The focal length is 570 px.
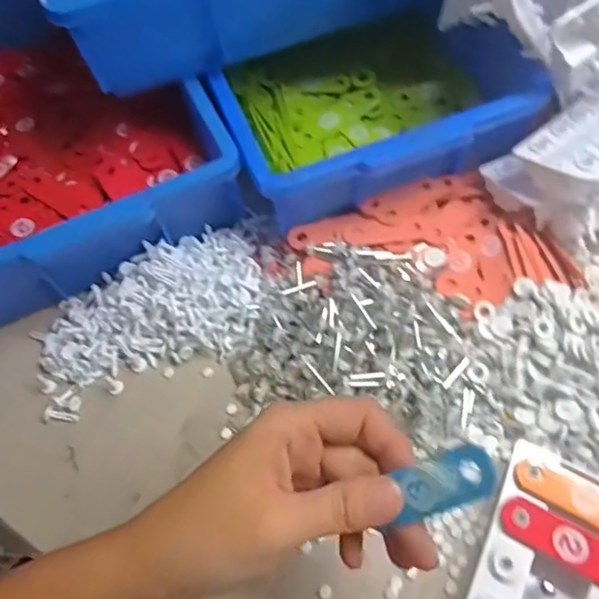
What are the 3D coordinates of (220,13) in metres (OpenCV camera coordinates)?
(-0.060, -0.217, 0.417)

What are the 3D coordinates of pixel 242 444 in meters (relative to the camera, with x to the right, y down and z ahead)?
(-0.027, 0.067, 0.285)

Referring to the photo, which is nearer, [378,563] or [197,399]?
[378,563]

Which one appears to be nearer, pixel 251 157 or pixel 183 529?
pixel 183 529

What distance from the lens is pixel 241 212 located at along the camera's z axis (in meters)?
0.506

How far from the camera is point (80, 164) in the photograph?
0.521m

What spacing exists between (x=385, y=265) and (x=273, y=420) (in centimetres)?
19.8

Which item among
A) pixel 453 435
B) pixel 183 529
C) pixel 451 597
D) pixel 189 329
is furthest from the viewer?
pixel 189 329

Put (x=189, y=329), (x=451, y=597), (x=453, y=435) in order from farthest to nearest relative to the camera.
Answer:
1. (x=189, y=329)
2. (x=453, y=435)
3. (x=451, y=597)

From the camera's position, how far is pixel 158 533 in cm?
27.8

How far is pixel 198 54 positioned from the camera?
1.473ft

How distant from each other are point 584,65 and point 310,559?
38.2 centimetres

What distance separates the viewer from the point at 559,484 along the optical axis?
366 millimetres

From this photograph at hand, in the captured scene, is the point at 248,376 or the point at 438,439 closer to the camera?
the point at 438,439

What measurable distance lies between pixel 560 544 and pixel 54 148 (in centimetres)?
50.8

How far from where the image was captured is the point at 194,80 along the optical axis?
470 millimetres

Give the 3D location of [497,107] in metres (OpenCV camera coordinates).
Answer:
(0.152, -0.148, 0.421)

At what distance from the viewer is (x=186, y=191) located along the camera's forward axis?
16.97 inches

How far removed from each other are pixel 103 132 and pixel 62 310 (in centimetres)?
16.9

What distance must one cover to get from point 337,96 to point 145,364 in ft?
0.991

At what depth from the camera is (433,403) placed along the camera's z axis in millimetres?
411

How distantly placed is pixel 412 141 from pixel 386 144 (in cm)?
2.0

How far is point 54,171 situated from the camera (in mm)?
519
